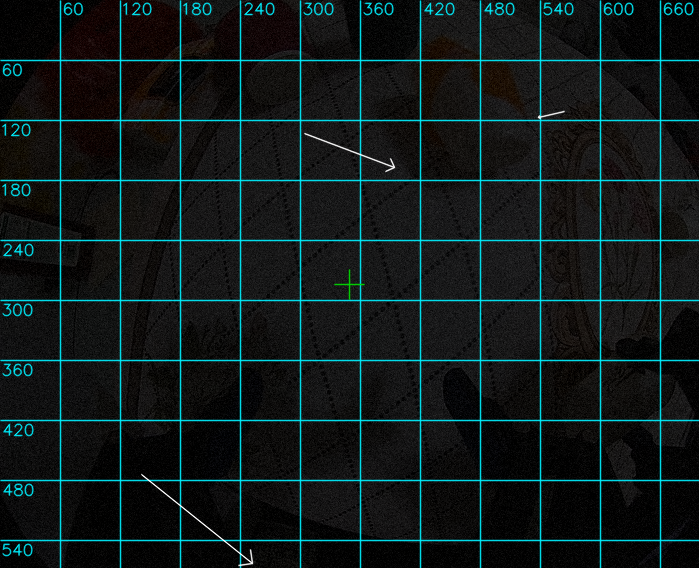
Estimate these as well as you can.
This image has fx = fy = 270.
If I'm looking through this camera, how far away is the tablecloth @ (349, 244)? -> Approx. 24.7 centimetres.
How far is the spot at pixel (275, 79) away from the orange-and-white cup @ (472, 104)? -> Approx. 21.0 centimetres.
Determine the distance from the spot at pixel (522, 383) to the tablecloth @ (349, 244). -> Approx. 22.7 centimetres.
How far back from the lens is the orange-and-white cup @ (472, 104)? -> Approx. 15.8 centimetres.
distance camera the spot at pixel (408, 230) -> Approx. 24.2 centimetres.
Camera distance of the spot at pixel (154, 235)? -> Approx. 27.1 centimetres.
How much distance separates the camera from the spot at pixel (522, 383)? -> Approx. 22.4 centimetres.
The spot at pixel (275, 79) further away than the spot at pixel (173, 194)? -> No.
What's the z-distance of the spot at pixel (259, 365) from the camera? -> Approx. 25.1 centimetres.
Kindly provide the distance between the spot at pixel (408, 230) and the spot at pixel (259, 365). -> Approx. 19.6 centimetres.
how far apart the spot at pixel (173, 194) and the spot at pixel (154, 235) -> Approx. 5.8 centimetres.
